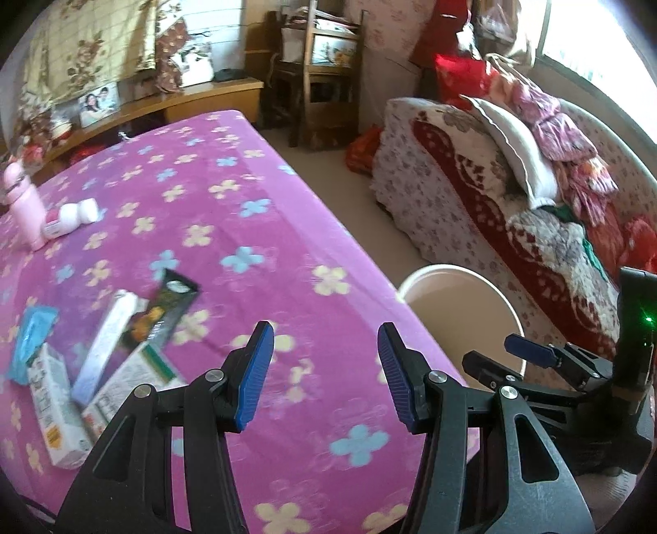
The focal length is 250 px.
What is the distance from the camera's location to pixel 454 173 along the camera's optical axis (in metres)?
0.62

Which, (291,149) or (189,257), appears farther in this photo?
(291,149)

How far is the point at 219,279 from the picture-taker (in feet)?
0.80

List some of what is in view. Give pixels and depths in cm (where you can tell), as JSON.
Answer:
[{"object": "dark snack wrapper", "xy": [164, 312], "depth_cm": 18.6}, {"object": "pink flowered table", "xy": [230, 230], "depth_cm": 28.9}, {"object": "white carton", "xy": [53, 407]}, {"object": "pink bottle", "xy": [25, 206]}, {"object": "wooden chair", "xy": [320, 82], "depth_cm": 112.8}, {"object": "small white bottle", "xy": [72, 218]}]

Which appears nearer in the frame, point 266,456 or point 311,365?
point 266,456

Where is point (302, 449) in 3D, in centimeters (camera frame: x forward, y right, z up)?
(15.7, -1.8, -13.8)

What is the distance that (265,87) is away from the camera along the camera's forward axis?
51.21 inches

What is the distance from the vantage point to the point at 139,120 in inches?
37.20

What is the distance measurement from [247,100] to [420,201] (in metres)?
1.07

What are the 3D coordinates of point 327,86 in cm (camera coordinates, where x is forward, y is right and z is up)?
(122.1, 1.5, 107.6)

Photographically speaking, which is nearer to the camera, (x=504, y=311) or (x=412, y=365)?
(x=412, y=365)

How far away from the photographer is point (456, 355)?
0.50 meters

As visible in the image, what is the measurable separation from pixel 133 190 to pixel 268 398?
39.9 cm

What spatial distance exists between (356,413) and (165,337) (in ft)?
0.58

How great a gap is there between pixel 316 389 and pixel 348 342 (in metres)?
0.05

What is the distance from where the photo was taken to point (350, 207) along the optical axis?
1.07 metres

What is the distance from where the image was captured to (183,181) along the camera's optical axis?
0.35 m

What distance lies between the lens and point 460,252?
28.11 inches
